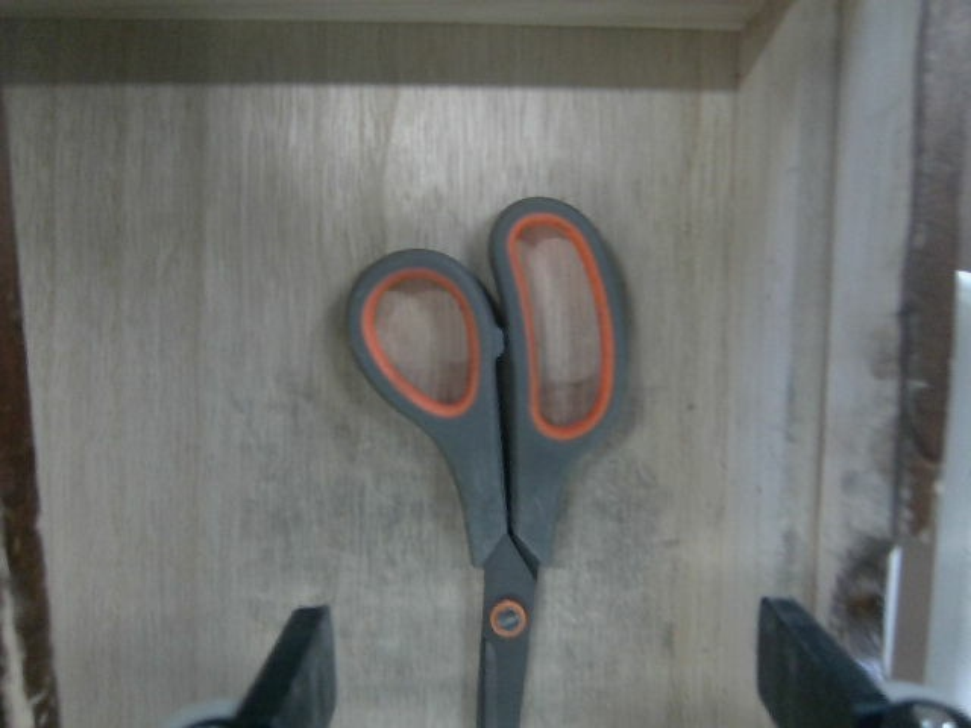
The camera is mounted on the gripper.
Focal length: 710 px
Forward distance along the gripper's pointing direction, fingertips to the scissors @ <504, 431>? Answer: roughly 4.8 cm
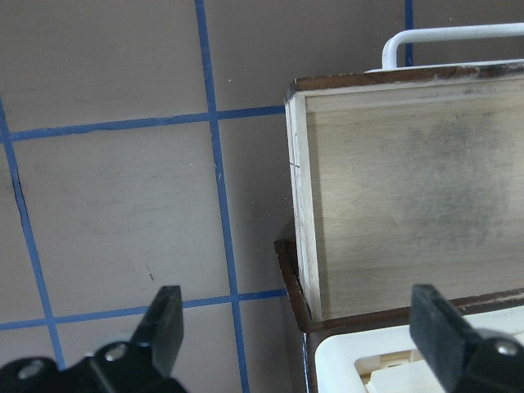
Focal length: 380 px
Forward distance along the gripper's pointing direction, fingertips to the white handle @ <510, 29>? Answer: roughly 19.5 cm
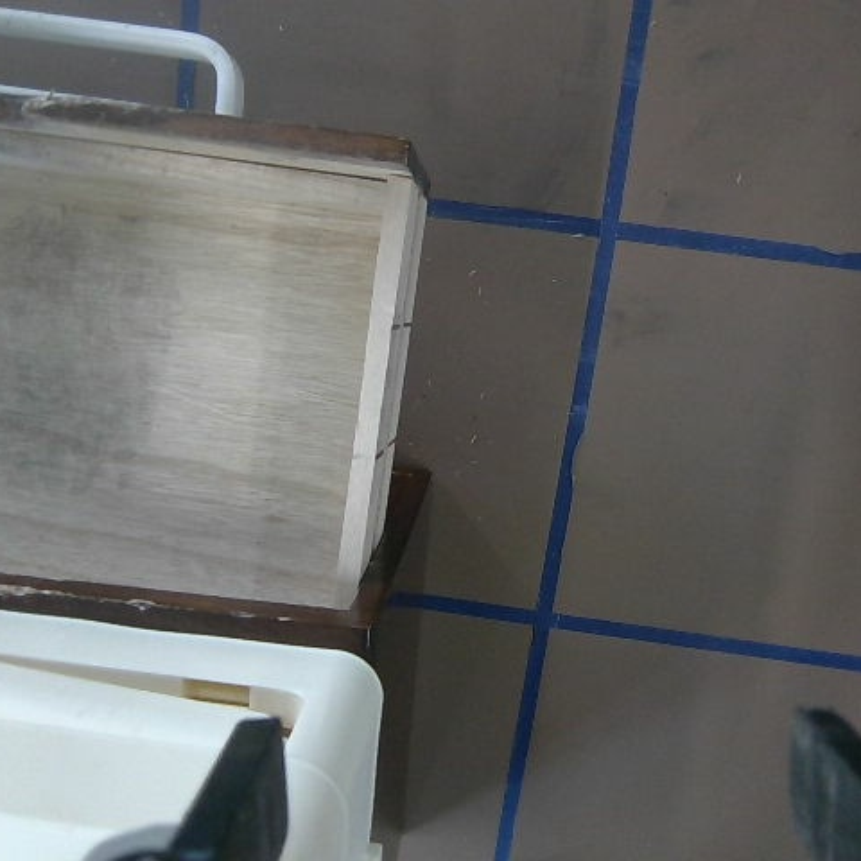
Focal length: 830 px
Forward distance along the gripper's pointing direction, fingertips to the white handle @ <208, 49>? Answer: roughly 17.8 cm
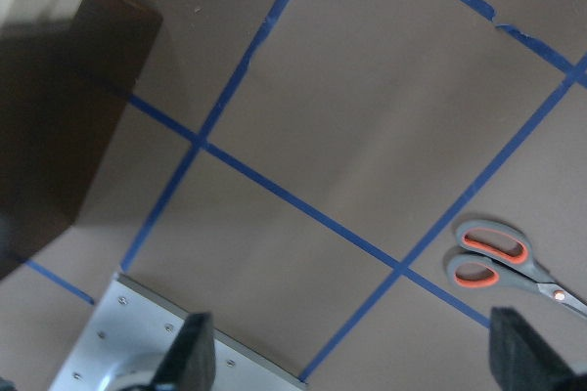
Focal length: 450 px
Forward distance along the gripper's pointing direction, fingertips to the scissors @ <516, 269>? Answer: roughly 27.6 cm
